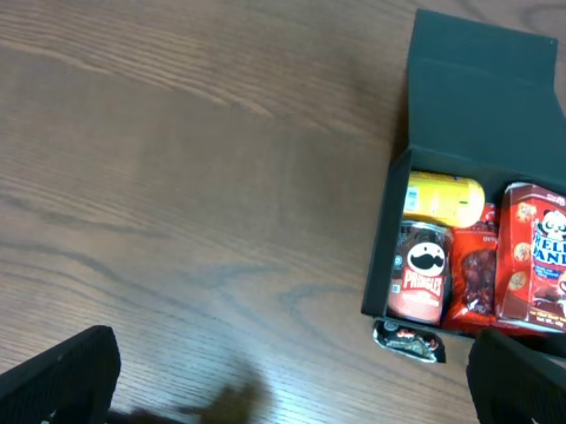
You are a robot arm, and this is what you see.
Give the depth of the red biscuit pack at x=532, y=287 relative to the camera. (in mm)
372
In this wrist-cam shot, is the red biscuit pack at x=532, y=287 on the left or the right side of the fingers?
right
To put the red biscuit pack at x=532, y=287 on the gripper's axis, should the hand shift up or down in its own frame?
down
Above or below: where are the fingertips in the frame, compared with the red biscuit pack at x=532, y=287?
below
